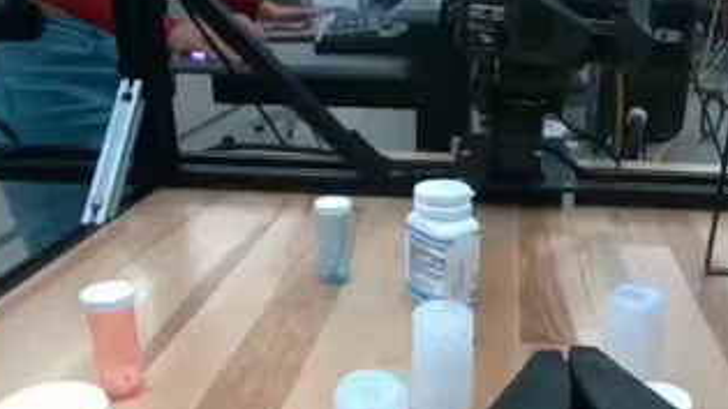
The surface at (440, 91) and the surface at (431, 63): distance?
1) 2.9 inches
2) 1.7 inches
2
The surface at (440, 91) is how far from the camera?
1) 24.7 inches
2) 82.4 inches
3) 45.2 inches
3
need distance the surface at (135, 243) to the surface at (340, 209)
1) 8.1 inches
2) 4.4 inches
1
